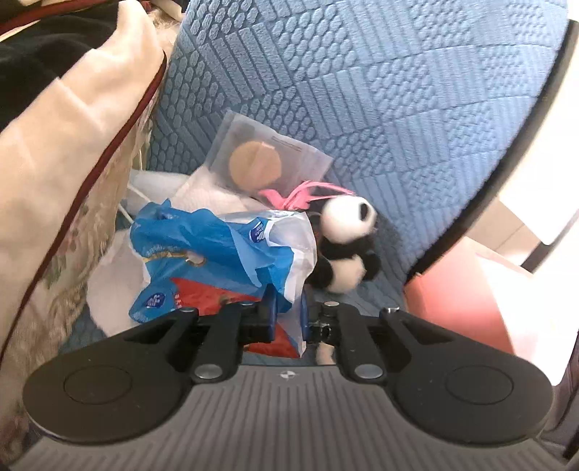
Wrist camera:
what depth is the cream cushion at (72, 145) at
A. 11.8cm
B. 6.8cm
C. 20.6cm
A
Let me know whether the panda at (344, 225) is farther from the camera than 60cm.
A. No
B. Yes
A
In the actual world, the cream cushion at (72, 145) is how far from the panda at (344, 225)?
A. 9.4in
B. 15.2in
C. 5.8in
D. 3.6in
A
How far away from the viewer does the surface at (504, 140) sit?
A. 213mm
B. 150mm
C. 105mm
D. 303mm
A
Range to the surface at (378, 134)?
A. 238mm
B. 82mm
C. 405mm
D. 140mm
A
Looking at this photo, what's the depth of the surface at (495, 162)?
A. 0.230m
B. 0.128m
A
